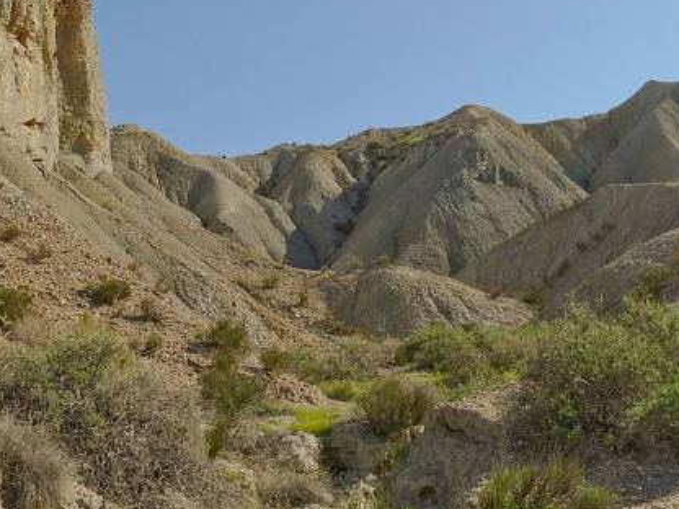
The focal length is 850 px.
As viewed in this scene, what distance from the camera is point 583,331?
9.75 meters

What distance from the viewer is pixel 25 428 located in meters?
6.09

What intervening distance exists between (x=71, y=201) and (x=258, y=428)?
16.3 metres

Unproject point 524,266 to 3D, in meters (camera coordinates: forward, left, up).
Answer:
(45.79, -9.59, -0.64)

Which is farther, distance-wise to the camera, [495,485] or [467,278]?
[467,278]

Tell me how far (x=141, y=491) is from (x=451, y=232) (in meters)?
47.1

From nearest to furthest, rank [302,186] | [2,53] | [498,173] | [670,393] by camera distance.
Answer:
[670,393] < [2,53] < [498,173] < [302,186]

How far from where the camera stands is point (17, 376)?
7.20 meters

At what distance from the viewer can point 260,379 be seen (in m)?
14.9

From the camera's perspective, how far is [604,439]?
8345 millimetres

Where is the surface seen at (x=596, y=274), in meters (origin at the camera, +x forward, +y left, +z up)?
(28.23, -8.15, -0.65)

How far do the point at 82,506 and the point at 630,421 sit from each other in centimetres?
510

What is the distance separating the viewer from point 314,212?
2593 inches

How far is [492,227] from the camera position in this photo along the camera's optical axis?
53632 mm

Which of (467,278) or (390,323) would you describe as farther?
(467,278)

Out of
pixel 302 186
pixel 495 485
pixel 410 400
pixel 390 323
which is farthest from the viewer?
pixel 302 186

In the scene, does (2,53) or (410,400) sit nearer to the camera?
(410,400)

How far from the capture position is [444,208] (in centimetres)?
5450

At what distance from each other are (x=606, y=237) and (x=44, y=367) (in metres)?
38.0

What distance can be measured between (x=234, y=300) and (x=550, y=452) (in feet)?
57.5

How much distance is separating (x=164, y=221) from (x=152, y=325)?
19.0 metres

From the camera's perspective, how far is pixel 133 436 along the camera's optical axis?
6.94 m

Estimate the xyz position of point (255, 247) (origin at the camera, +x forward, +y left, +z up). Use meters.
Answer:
(55.84, 5.65, 0.48)
